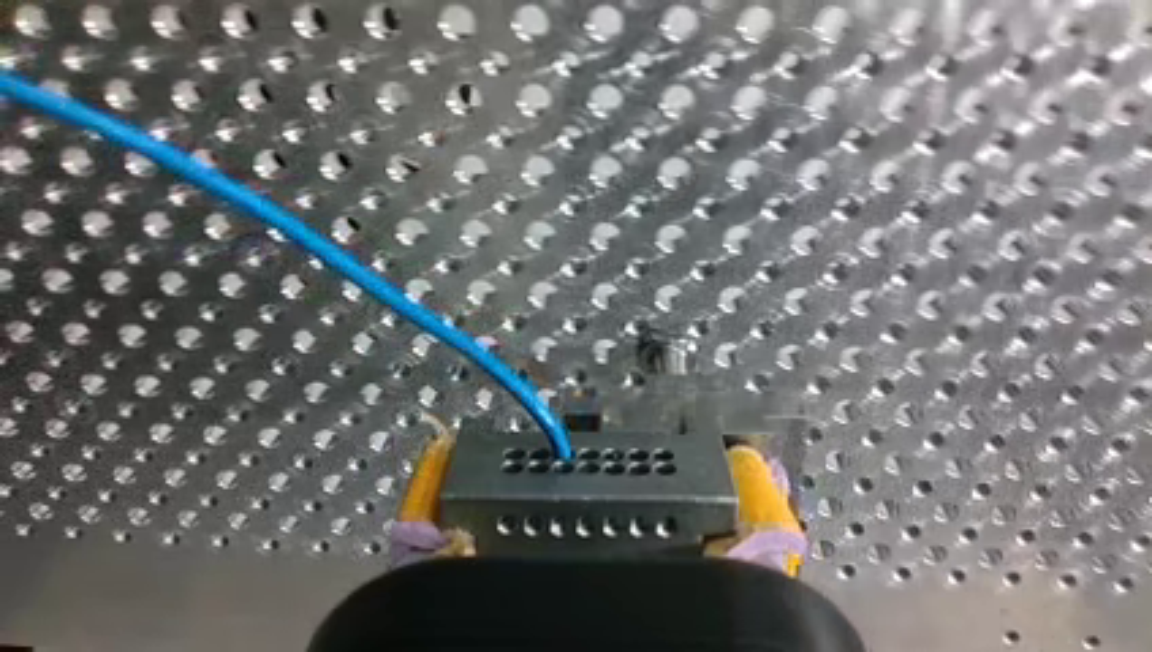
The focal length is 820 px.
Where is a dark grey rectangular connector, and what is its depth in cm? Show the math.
Position in the image: (637, 498)
Edge pixels: (447, 485), (735, 502)
Size in pixels = √((735 − 447)² + (502 − 485)²) = 289 px
Actual size ≈ 4.2 cm
Distance from the camera = focal length × actual size / size in pixels = 820 × 4.2 / 289 = 11.9 cm
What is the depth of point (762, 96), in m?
0.22
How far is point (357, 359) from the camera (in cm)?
27.2
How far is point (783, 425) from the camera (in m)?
0.27
